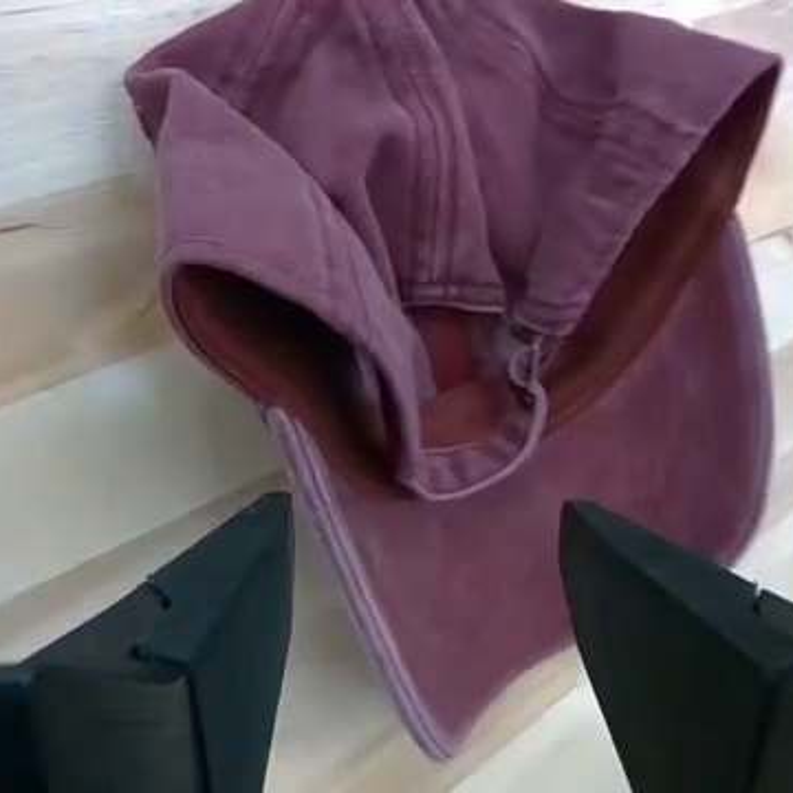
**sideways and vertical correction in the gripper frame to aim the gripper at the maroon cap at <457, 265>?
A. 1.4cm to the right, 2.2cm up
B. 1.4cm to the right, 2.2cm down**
A.

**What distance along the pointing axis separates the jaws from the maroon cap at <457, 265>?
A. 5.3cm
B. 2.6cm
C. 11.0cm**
C.

